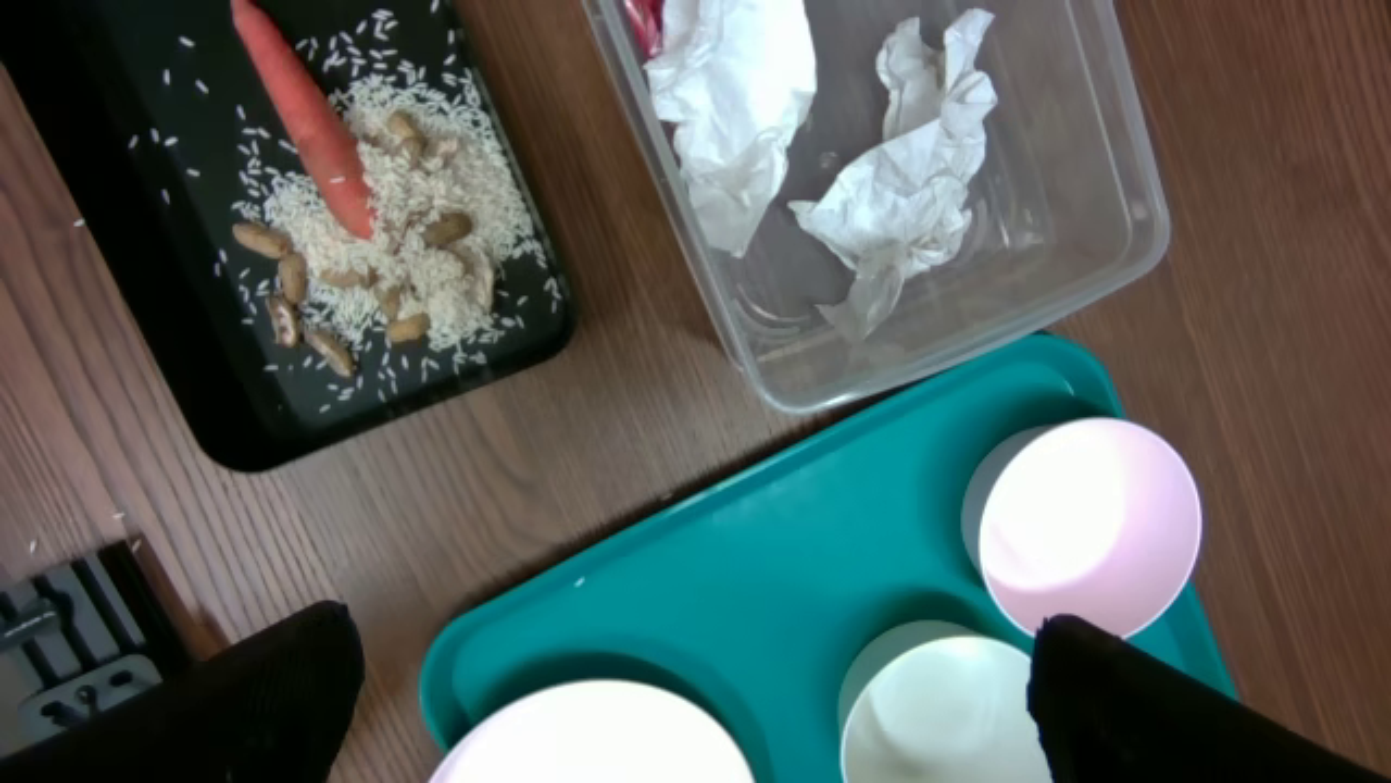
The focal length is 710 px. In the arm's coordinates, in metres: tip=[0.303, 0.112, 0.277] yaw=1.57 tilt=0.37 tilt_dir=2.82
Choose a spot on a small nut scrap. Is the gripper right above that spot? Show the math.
Small nut scrap: pixel (264, 240)
Going straight down, the gripper lands at: (634, 400)
Error right in the image: about -0.180 m
Error up in the image: about 0.080 m
Image right, in the arm's axes = (cos(yaw), sin(yaw)) = (cos(1.57), sin(1.57)) = (0.001, 1.000)
Image up, in the arm's axes = (-sin(yaw), cos(yaw)) = (-1.000, 0.001)
Move = error right * image right + error up * image up = -0.180 * (0.001, 1.000) + 0.080 * (-1.000, 0.001) = (-0.080, -0.180) m
New position = tip + move = (0.303, 0.112) + (-0.080, -0.180) = (0.223, -0.068) m
Length of the move = sqrt((-0.080)^2 + (-0.180)^2) = 0.197 m
Lined up (within 0.02 m)? 0.197 >= 0.02, so no
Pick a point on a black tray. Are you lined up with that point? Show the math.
Black tray: pixel (90, 51)
Going straight down, the gripper lands at: (634, 400)
Error right in the image: about -0.254 m
Error up in the image: about 0.167 m
Image right, in the arm's axes = (cos(yaw), sin(yaw)) = (cos(1.57), sin(1.57)) = (0.001, 1.000)
Image up, in the arm's axes = (-sin(yaw), cos(yaw)) = (-1.000, 0.001)
Move = error right * image right + error up * image up = -0.254 * (0.001, 1.000) + 0.167 * (-1.000, 0.001) = (-0.167, -0.254) m
New position = tip + move = (0.303, 0.112) + (-0.167, -0.254) = (0.136, -0.142) m
Length of the move = sqrt((-0.167)^2 + (-0.254)^2) = 0.304 m
Lined up (within 0.02 m)? 0.304 >= 0.02, so no
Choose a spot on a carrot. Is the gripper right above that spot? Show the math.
Carrot: pixel (320, 138)
Going straight down, the gripper lands at: (634, 400)
Error right in the image: about -0.144 m
Error up in the image: about 0.124 m
Image right, in the arm's axes = (cos(yaw), sin(yaw)) = (cos(1.57), sin(1.57)) = (0.001, 1.000)
Image up, in the arm's axes = (-sin(yaw), cos(yaw)) = (-1.000, 0.001)
Move = error right * image right + error up * image up = -0.144 * (0.001, 1.000) + 0.124 * (-1.000, 0.001) = (-0.124, -0.144) m
New position = tip + move = (0.303, 0.112) + (-0.124, -0.144) = (0.179, -0.032) m
Length of the move = sqrt((-0.124)^2 + (-0.144)^2) = 0.190 m
Lined up (within 0.02 m)? 0.190 >= 0.02, so no
